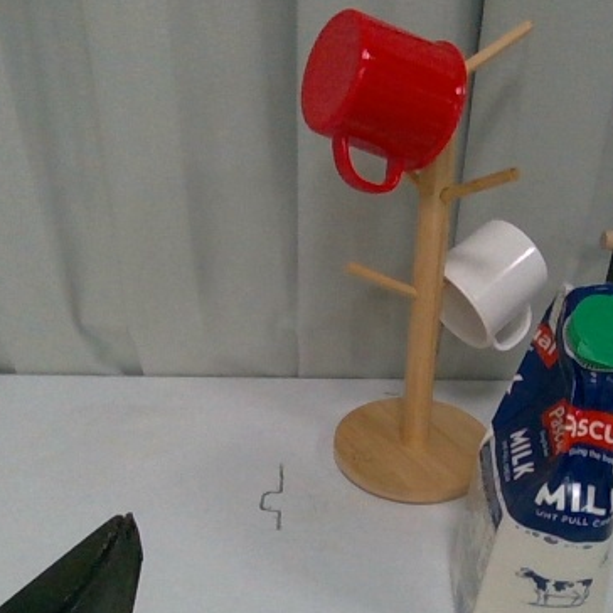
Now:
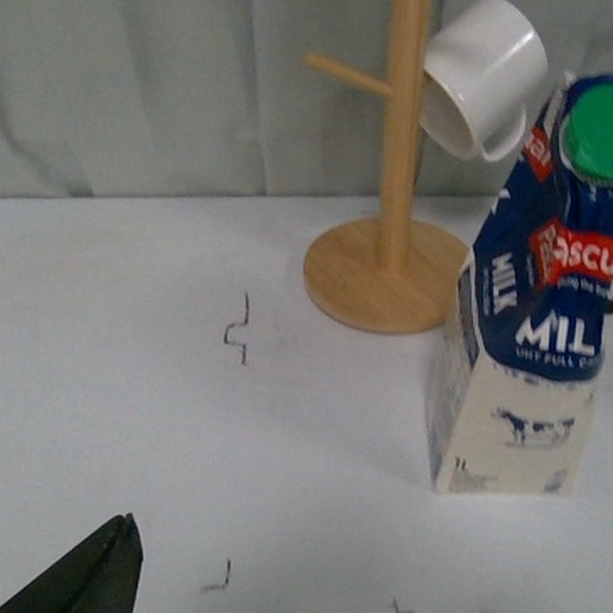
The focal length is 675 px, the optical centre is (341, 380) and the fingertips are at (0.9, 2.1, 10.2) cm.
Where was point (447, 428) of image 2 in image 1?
[473, 589]
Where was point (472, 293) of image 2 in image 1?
[493, 463]
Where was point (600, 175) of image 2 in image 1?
[599, 364]
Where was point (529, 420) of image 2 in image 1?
[551, 578]
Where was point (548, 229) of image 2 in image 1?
[557, 407]
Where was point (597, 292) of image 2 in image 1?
[603, 460]
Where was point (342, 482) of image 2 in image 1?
out of view
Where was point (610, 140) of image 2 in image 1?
[604, 336]
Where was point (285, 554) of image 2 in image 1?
out of view
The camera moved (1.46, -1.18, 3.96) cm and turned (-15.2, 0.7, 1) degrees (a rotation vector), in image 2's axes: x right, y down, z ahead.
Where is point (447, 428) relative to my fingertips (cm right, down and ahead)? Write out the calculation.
Match in image 1: (473, 589)
Lens distortion: small
Corrected for the turn = (473, 589) rotated by (15.2, -0.7, -1) degrees = (461, 401)
Shift in y = 401 - 428 = -27 px
Pixels from centre = 401 - 380 = 21 px
Depth = (focal length * move down - pixels from centre * move ahead) / shift = (675 * (-1.18) - 21 * 3.96) / (-27) = (-796.5 - 83.16) / (-27) = -879.66 / (-27) = 32.6 cm
Right of the camera = (x - centre x) * depth / focal length = (447 - 341) * 32.6 / 675 = 5.1 cm
Down from the camera = (y - centre y) * depth / focal length = (428 - 380) * 32.6 / 675 = 2.3 cm
Offset = (right, down, depth) - fingertips = (5.1, 2.3, 32.6) - (0.9, 2.1, 10.2) = (4.2, 0.2, 22.4) cm
Between the fingers? no
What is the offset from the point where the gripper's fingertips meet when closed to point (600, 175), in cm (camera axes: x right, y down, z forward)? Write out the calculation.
Match in image 1: (599, 364)
Lens distortion: small
Corrected for the turn = (599, 364) rotated by (15.2, -0.7, -1) degrees = (599, 175)
Shift in x = 599 - 600 = -1 px, too small to triangulate
Estimated depth ≈ 22.1 cm
Right of the camera = (x - centre x) * depth / focal length = (600 - 341) * 22.1 / 675 = 8.5 cm
Down from the camera = (y - centre y) * depth / focal length = (175 - 380) * 22.1 / 675 = -6.7 cm
Offset = (right, down, depth) - fingertips = (8.5, -6.7, 22.1) - (0.9, 2.1, 10.2) = (7.6, -8.8, 11.9) cm
Between the fingers? no
